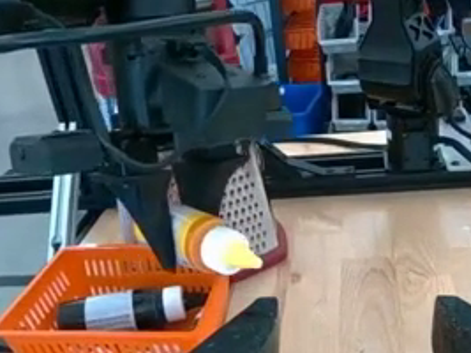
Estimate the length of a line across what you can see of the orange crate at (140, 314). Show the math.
True size ≈ 15.8 cm
Endpoints: (2, 314), (224, 314)
Apparent size = 224 − 2 = 222 px
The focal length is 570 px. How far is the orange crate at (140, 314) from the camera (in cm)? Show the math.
Depth = focal length × true size / apparent size = 570 × 15.8 / 222 = 40.6 cm
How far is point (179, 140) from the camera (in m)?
0.321
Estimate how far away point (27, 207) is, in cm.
67.3
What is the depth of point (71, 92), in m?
0.594
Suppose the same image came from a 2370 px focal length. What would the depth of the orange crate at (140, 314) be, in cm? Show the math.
Depth = focal length × true size / apparent size = 2370 × 15.8 / 222 = 168.7 cm
